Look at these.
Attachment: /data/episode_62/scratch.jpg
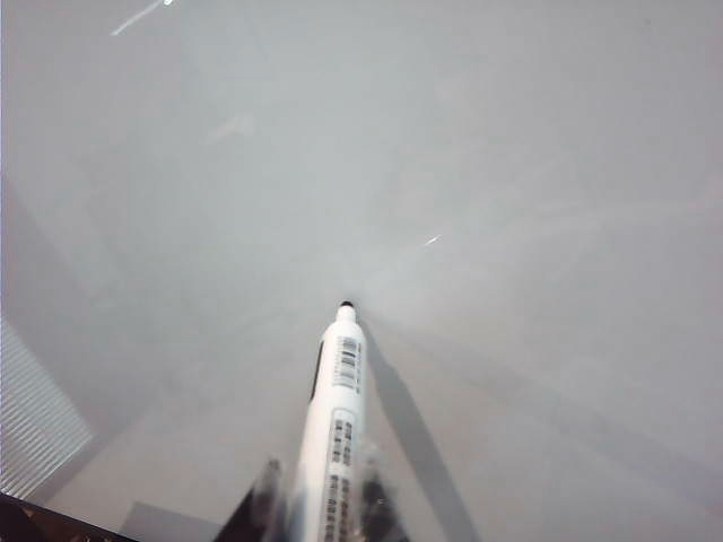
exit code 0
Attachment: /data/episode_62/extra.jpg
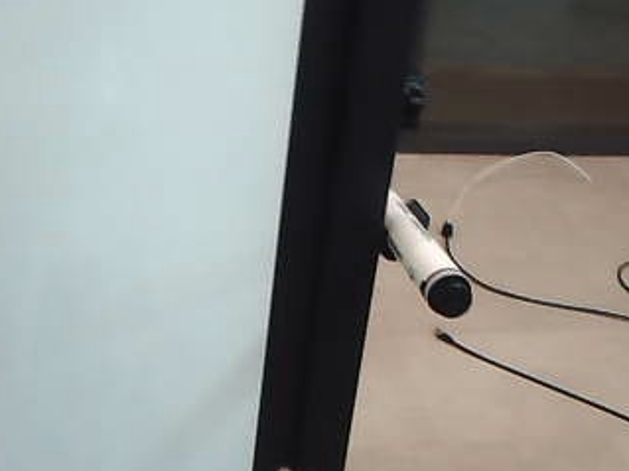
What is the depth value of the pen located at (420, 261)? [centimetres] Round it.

30 cm

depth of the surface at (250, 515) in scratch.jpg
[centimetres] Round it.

8 cm

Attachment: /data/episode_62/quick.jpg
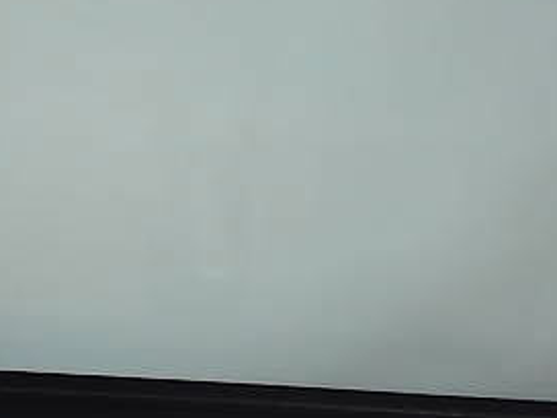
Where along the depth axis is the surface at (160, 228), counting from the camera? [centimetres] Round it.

56 cm

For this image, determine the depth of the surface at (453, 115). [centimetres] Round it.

53 cm

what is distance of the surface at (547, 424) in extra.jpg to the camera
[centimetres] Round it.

159 cm

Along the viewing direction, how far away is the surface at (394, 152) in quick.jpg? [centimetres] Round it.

54 cm

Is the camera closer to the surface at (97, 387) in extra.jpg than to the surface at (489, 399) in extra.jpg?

yep

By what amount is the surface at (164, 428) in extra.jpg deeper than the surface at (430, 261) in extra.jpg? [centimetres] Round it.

7 cm

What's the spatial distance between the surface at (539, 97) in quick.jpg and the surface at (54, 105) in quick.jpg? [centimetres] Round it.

27 cm

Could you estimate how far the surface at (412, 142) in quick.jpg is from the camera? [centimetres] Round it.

54 cm

